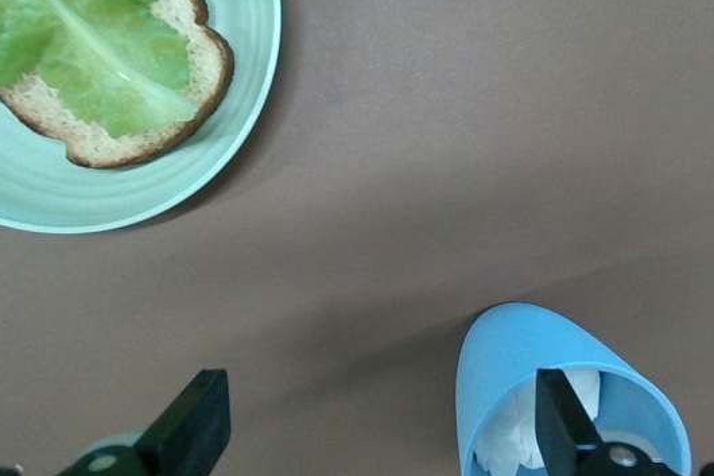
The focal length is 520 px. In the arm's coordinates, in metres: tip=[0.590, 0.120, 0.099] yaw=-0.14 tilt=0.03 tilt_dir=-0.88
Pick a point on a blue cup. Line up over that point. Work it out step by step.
Blue cup: at (515, 340)
Where the gripper would land: (392, 280)
Error right in the image ≈ 0.051 m
Error up in the image ≈ -0.007 m
Image right, in the arm's axes = (cos(yaw), sin(yaw)) = (cos(-0.14), sin(-0.14)) = (0.990, -0.140)
Image up, in the arm's axes = (-sin(yaw), cos(yaw)) = (0.140, 0.990)
Move = error right × image right + error up × image up = 0.051 × (0.990, -0.140) + (-0.007) × (0.140, 0.990) = (0.050, -0.014) m
Goal = tip + move = (0.590, 0.120) + (0.050, -0.014) = (0.640, 0.106) m
Distance to move = √(0.050² + (-0.014)²) = 0.052 m
Lined up before the move (within 0.02 m)? 0.052 ≥ 0.02, so no
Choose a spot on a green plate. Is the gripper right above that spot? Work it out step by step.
Green plate: at (33, 190)
Where the gripper would land: (392, 280)
Error right in the image ≈ -0.170 m
Error up in the image ≈ 0.054 m
Image right, in the arm's axes = (cos(yaw), sin(yaw)) = (cos(-0.14), sin(-0.14)) = (0.990, -0.140)
Image up, in the arm's axes = (-sin(yaw), cos(yaw)) = (0.140, 0.990)
Move = error right × image right + error up × image up = -0.170 × (0.990, -0.140) + 0.054 × (0.140, 0.990) = (-0.161, 0.077) m
Goal = tip + move = (0.590, 0.120) + (-0.161, 0.077) = (0.429, 0.197) m
Distance to move = √((-0.161)² + 0.077²) = 0.178 m
Lined up (within 0.02 m)? 0.178 ≥ 0.02, so no
